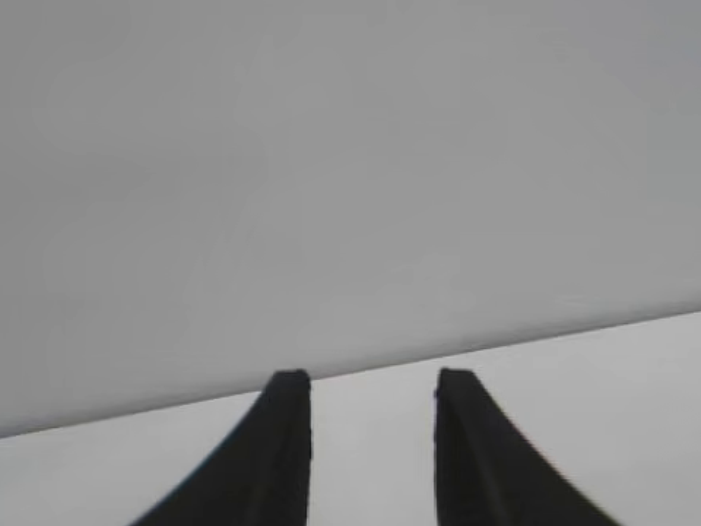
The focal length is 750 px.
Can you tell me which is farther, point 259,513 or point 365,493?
point 365,493

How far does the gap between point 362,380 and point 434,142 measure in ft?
0.530

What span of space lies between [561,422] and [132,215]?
26.2cm

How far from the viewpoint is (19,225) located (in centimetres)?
35.9

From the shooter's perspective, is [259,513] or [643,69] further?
[643,69]

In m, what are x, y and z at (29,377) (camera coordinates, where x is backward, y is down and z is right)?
(-0.423, 0.063, -0.175)

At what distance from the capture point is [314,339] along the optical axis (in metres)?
0.451

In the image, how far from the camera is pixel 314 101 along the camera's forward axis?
13.77 inches

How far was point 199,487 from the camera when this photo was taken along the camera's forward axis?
8.6cm

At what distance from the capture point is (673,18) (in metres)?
0.363

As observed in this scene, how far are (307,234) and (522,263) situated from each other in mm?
136

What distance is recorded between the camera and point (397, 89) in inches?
13.99

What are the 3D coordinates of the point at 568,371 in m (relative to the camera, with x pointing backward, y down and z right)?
(-0.461, 0.067, 0.134)

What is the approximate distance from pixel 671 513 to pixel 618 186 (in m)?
0.178

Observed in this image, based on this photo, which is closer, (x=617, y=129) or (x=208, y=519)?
(x=208, y=519)

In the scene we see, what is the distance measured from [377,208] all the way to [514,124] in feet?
0.272

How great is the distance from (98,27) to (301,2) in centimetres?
8.2

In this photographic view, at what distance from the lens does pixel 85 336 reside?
0.412m

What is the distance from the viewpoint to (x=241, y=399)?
0.457 metres

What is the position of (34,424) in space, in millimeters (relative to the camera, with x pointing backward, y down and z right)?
(-445, 93, -182)

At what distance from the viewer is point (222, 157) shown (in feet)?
1.178
